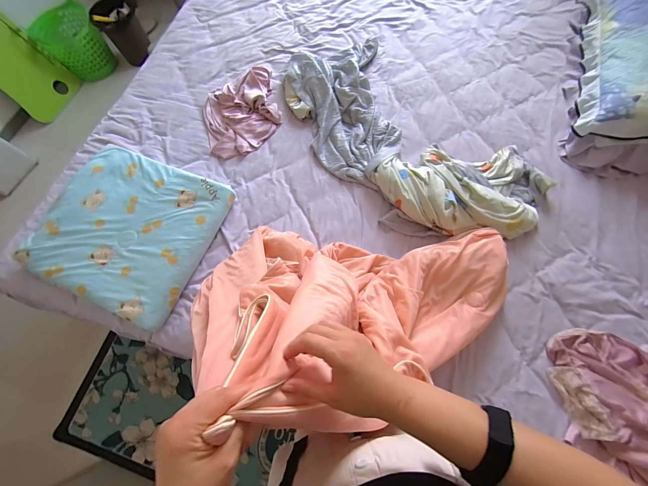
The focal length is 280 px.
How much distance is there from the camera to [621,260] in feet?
2.710

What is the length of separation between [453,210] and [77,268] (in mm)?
1081

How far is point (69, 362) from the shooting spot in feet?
5.076

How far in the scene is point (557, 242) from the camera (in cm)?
85.0

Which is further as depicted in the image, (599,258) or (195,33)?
(195,33)

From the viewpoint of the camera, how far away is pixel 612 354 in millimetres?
738

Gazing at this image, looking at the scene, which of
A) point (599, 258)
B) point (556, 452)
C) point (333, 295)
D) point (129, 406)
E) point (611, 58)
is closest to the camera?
point (556, 452)

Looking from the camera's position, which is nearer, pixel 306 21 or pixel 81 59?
pixel 306 21

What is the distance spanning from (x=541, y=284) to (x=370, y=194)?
1.857 feet

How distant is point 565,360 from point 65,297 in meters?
1.411

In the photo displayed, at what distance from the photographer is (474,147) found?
0.951 metres

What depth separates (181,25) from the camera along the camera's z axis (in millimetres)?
1277

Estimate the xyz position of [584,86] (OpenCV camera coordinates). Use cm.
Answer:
(91.8, -55.2, 98.0)

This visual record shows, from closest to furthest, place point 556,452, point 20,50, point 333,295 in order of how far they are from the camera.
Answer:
point 556,452, point 333,295, point 20,50

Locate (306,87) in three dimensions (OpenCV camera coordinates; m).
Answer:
(-0.064, -0.579, 1.031)

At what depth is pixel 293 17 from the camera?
1.251 meters

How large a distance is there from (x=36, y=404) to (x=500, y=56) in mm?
2701

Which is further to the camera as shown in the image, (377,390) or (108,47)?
(108,47)

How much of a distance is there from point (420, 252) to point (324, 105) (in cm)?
62.5

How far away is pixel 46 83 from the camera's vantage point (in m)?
1.882

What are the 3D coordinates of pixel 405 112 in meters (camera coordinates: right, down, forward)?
(0.305, -0.489, 1.037)

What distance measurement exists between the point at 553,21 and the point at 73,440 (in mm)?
2637

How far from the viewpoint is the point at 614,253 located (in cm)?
83.1
